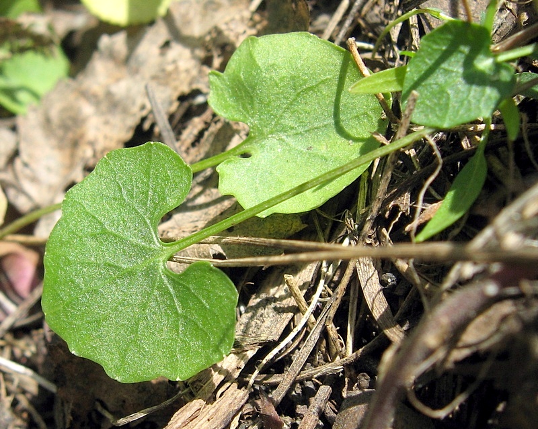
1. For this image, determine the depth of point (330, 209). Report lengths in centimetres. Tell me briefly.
About 8.0 cm from the camera.
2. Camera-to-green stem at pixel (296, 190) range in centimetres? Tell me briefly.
Approximately 7.3 cm.
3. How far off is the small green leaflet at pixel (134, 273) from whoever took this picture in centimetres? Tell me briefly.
It's about 7.6 cm away.
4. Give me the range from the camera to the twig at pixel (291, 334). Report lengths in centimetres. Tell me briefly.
Roughly 7.5 cm from the viewpoint.
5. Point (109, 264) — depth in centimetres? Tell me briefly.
Roughly 7.7 cm.
